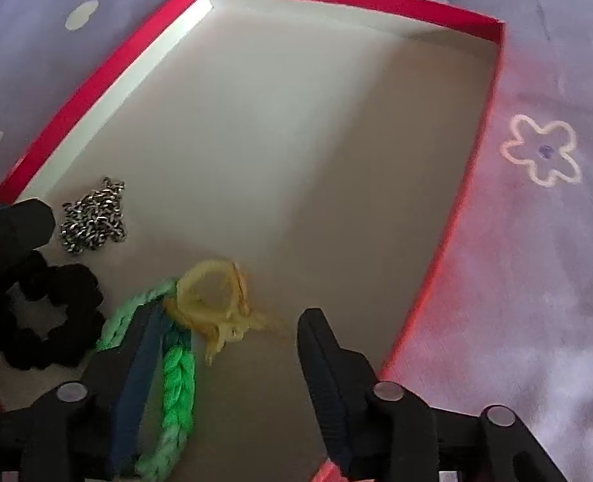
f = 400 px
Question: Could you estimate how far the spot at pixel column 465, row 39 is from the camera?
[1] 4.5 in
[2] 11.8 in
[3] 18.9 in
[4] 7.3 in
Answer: 4

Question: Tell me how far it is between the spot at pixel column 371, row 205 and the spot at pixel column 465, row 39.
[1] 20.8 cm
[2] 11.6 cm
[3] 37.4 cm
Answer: 2

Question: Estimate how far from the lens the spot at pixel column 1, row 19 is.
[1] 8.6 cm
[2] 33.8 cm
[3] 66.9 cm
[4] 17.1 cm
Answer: 2

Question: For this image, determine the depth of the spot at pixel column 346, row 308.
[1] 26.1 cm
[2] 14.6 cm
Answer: 2

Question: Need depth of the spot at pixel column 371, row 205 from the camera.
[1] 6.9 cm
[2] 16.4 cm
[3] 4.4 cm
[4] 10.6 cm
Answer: 2

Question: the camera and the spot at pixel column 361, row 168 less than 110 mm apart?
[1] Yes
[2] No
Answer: 2

